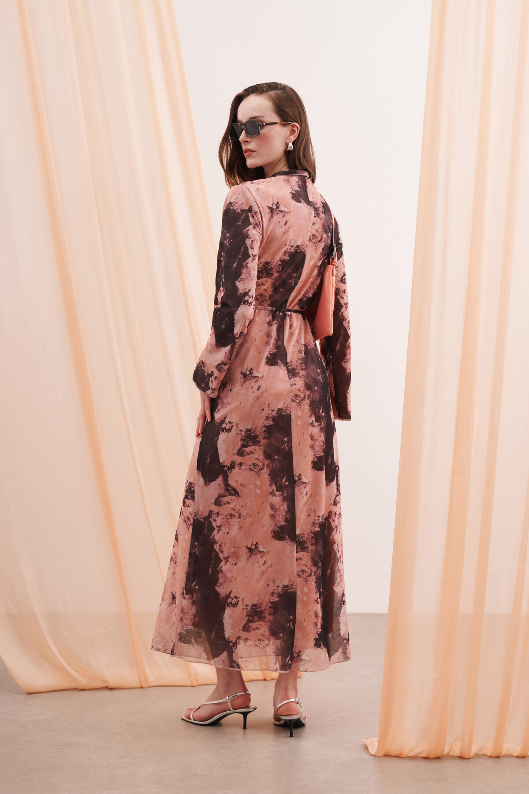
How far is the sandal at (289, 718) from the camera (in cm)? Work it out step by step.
Opposite edges: (290, 698), (290, 737)
True span ~ 10.8 cm
Span in the image = 737 - 698 = 39 px
Focal length ~ 1210 px
Distance = focal length * true span / span in the image = 1210 * 10.8 / 39 = 335.1 cm
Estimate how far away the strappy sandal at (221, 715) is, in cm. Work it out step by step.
Opposite edges: (193, 724), (255, 707)
True span ~ 18.4 cm
Span in the image = sqrt((255 - 193)**2 + (724 - 707)**2) = 64 px
Distance = focal length * true span / span in the image = 1210 * 18.4 / 64 = 347.9 cm
